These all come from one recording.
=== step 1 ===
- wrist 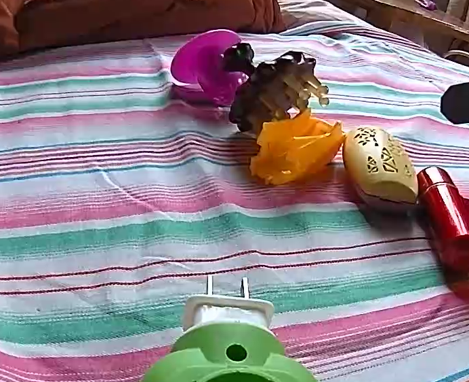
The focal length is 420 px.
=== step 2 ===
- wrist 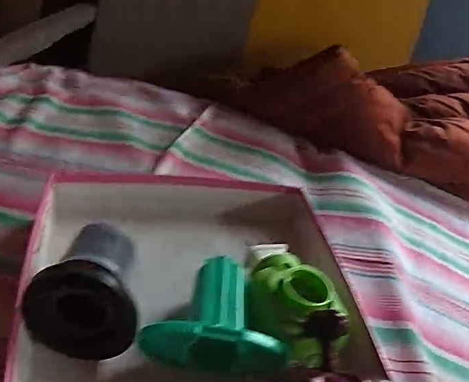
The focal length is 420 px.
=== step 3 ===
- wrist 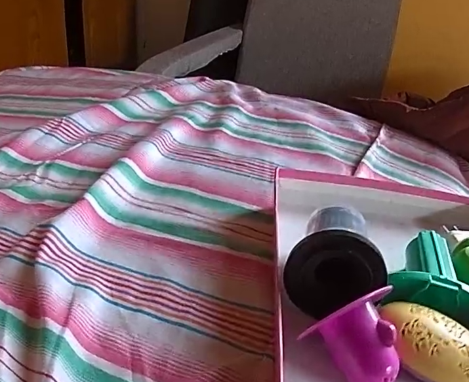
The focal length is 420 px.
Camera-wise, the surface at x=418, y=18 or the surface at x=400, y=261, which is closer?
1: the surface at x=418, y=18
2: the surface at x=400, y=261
2
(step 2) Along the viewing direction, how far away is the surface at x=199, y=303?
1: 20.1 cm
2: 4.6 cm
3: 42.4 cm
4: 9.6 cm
1
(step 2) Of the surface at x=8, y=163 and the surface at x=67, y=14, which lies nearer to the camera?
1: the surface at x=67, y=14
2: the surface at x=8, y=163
2
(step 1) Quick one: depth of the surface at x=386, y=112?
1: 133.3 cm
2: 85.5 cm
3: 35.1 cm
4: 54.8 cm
3
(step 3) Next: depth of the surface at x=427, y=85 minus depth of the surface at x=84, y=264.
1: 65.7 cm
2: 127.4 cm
1
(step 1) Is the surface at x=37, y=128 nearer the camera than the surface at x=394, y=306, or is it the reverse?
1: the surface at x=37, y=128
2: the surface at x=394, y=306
2
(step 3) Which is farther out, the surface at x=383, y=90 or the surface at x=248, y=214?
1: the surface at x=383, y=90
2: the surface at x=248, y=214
1
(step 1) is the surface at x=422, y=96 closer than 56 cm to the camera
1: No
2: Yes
2
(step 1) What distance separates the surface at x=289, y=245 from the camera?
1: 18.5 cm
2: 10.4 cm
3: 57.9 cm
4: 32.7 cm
1
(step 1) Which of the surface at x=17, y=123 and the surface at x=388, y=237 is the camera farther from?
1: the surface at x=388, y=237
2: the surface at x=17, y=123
2
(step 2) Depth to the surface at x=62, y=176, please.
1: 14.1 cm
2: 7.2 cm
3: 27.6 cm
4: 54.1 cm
3
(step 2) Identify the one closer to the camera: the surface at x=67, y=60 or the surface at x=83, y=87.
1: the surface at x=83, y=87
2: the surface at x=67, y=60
1
